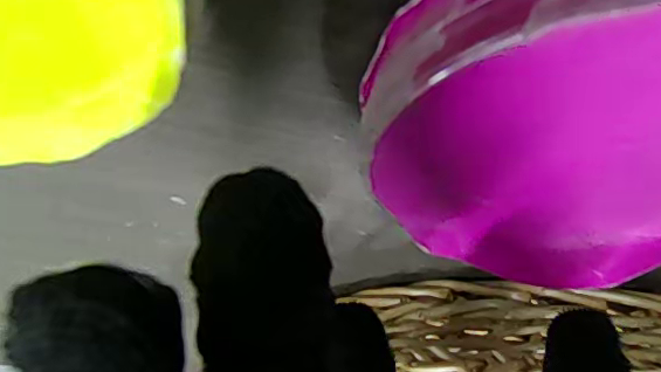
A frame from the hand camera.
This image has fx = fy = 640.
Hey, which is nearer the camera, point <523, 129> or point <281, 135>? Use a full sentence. Between point <281, 135> and point <523, 129>, the nearer to the camera turns out to be point <523, 129>.
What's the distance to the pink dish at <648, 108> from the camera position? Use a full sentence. The distance between the lens and the pink dish at <648, 108> is 87 mm.
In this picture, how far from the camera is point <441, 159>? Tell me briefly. Point <441, 159> lies at roughly 101 mm from the camera.
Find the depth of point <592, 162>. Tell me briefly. The camera depth at point <592, 162> is 98 mm.
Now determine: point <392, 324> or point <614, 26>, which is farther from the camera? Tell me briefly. For point <392, 324> versus point <614, 26>, the deeper object is point <392, 324>.
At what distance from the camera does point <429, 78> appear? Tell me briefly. The range from the camera to point <429, 78> is 88 mm.
